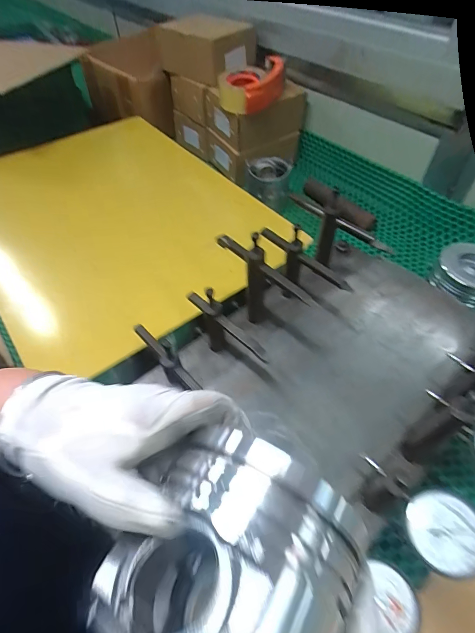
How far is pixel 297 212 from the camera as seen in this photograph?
0.830m

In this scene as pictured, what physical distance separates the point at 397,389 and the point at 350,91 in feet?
2.451

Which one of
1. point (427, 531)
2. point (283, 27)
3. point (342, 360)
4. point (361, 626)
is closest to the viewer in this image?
point (361, 626)

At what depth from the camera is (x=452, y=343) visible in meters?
0.420

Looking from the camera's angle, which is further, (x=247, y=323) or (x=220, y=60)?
(x=220, y=60)

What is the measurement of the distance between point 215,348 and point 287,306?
0.114 meters

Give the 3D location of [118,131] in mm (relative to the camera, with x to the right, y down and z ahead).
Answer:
(-275, -428, 803)

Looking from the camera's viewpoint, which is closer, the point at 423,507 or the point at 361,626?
the point at 361,626

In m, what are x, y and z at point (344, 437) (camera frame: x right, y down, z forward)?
(0.112, 0.127, 0.363)

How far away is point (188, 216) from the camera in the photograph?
103.4 cm

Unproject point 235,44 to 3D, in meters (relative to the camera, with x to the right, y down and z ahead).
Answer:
(-0.005, -0.644, 0.821)

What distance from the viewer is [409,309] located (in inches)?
17.71

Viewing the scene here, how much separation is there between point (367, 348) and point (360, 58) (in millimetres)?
672

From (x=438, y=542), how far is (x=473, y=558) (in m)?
0.021

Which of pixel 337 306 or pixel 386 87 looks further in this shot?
pixel 386 87

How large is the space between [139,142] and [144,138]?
0.042ft

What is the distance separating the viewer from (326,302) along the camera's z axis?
0.467 meters

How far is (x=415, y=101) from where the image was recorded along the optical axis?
80.5 centimetres

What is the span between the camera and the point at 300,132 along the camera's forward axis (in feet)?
2.922

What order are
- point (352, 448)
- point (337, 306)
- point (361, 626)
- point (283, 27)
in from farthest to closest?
point (283, 27) → point (337, 306) → point (352, 448) → point (361, 626)

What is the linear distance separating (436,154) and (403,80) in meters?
0.194

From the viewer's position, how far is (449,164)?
712 millimetres

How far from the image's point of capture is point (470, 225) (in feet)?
2.392
